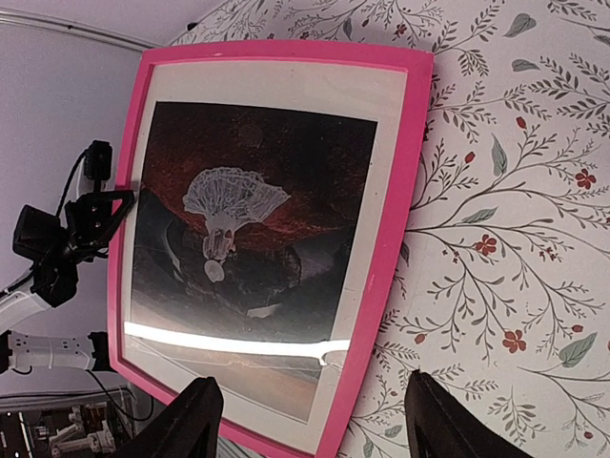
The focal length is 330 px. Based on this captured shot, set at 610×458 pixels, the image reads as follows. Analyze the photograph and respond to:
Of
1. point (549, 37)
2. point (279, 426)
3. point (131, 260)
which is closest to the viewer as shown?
point (549, 37)

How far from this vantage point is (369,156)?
0.25m

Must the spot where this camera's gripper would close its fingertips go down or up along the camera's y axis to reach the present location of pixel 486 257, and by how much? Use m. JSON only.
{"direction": "up", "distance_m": 0.030}

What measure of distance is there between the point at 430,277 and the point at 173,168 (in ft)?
0.90

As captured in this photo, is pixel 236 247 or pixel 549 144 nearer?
pixel 549 144

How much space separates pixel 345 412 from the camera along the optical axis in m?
0.27

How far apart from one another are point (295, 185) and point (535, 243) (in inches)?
7.74

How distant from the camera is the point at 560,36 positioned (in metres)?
0.17

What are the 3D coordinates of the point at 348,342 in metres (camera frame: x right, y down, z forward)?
(0.035, 0.098, 0.265)

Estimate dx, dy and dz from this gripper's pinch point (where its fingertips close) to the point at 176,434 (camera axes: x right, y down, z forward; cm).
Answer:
(-3.2, -0.3, -3.1)

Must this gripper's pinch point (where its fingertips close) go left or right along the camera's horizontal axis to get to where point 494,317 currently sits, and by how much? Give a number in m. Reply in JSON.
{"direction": "right", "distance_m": 0.138}

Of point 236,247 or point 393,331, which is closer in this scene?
point 393,331

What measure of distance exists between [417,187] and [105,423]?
168.2cm

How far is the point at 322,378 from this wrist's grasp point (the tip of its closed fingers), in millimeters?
202

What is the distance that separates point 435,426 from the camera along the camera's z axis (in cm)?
6.8

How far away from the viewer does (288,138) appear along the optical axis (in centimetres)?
27.7

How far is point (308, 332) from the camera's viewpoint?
279 millimetres

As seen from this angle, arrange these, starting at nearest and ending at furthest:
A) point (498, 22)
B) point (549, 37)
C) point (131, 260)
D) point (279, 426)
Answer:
point (549, 37) → point (498, 22) → point (279, 426) → point (131, 260)

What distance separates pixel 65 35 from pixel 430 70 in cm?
88.9

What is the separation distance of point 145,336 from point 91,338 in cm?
35.0

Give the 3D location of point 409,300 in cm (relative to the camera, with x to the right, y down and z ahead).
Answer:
(8.6, 6.1, 25.9)

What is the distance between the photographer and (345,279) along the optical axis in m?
0.26

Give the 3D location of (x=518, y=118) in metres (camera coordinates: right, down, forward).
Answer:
(0.159, -0.081, 0.198)

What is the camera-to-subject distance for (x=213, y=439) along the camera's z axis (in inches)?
3.38

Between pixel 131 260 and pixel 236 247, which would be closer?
pixel 236 247

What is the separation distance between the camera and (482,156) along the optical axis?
0.720ft

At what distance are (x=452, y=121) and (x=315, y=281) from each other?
176 millimetres
